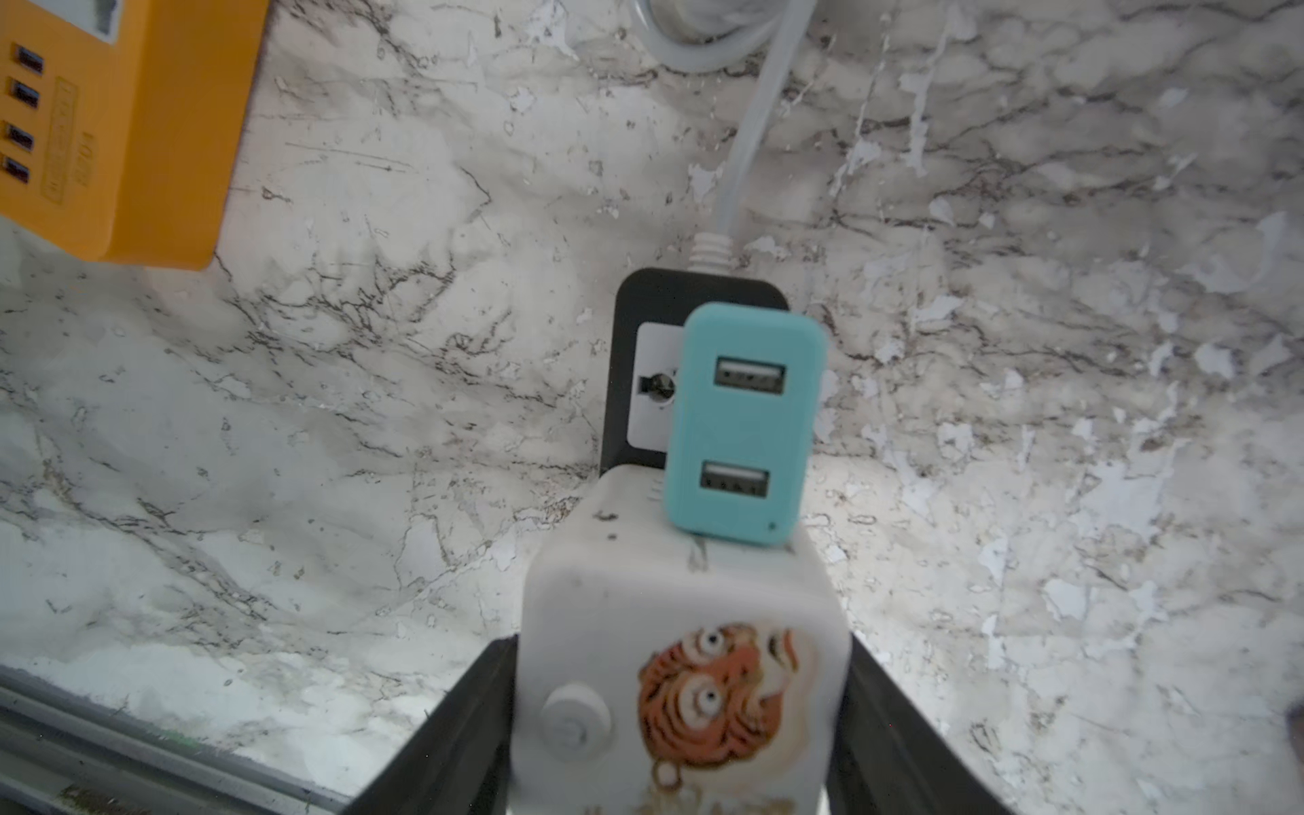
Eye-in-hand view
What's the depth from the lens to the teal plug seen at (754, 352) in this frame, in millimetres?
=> 78
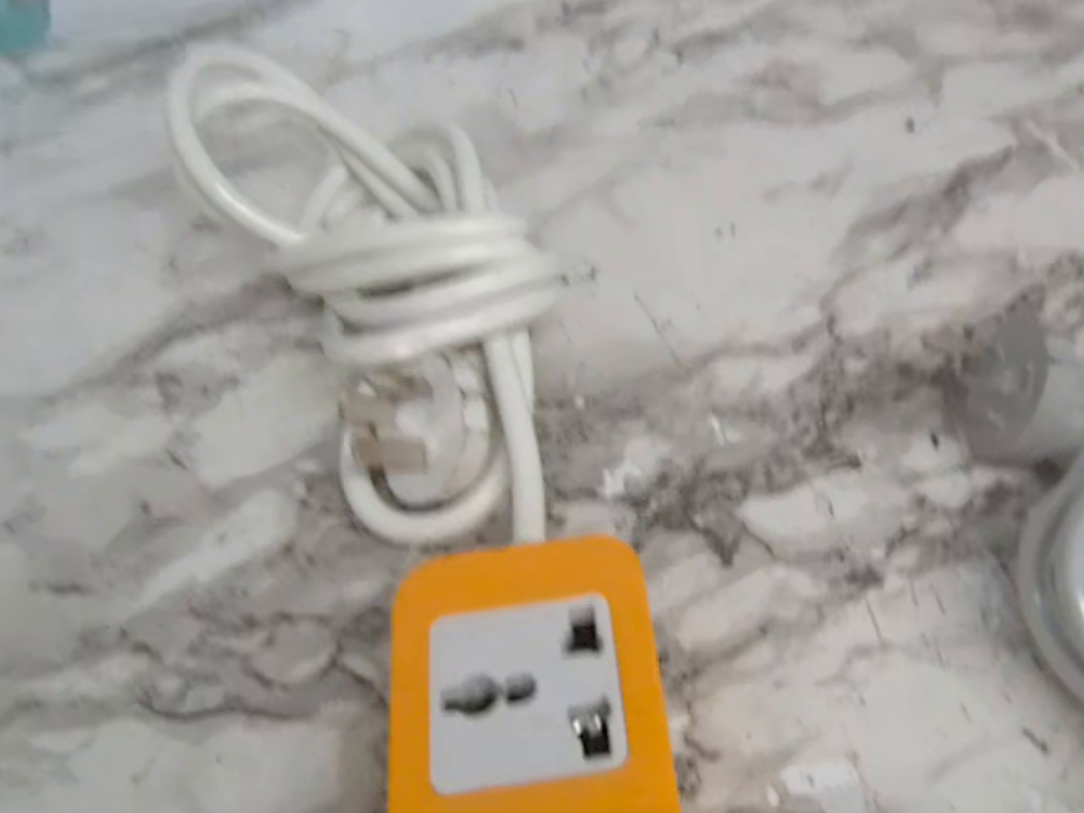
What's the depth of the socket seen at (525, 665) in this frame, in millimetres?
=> 203
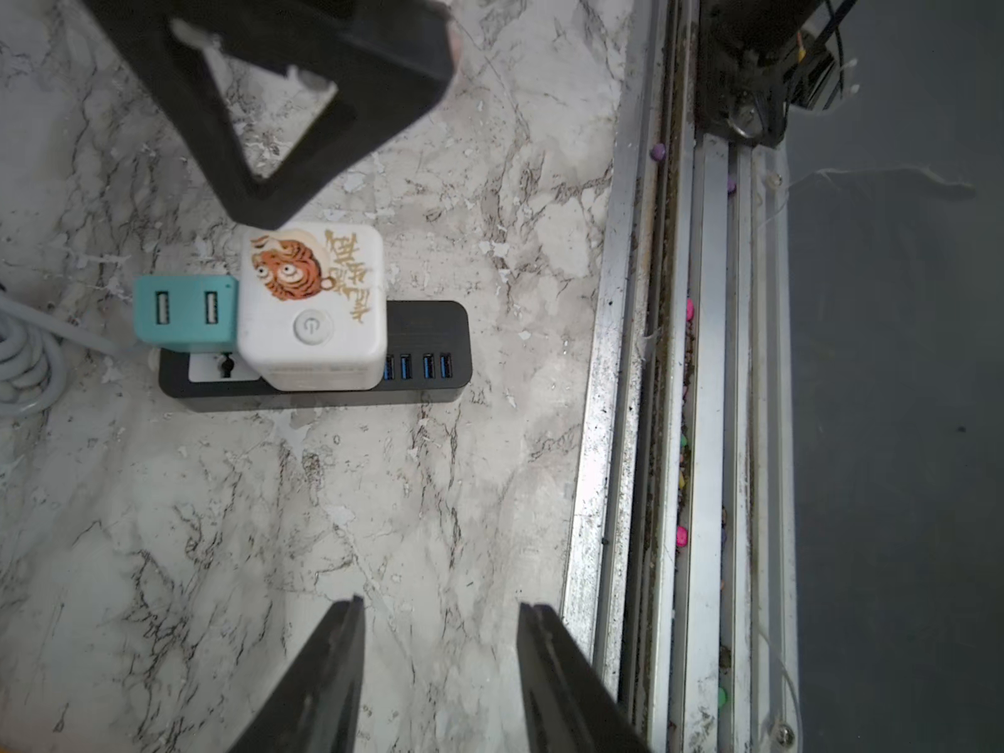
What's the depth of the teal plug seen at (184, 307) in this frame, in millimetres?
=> 165
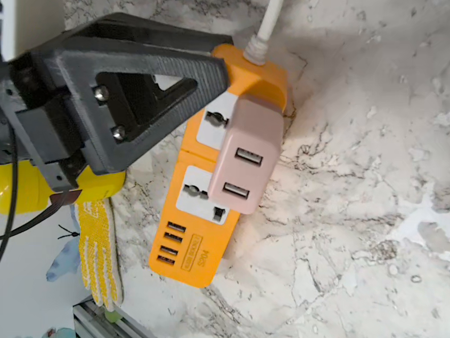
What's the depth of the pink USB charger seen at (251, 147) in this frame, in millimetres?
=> 160
